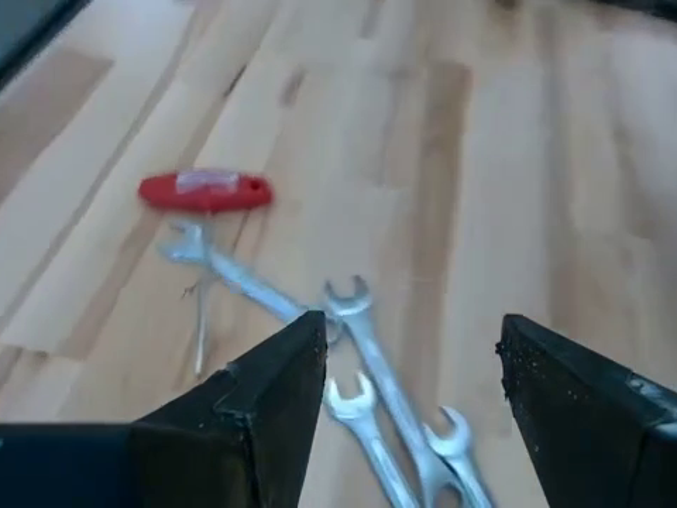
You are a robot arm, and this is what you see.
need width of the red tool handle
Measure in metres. 0.026m
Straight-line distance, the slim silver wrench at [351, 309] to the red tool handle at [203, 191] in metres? 0.114m
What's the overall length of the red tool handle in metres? 0.078m
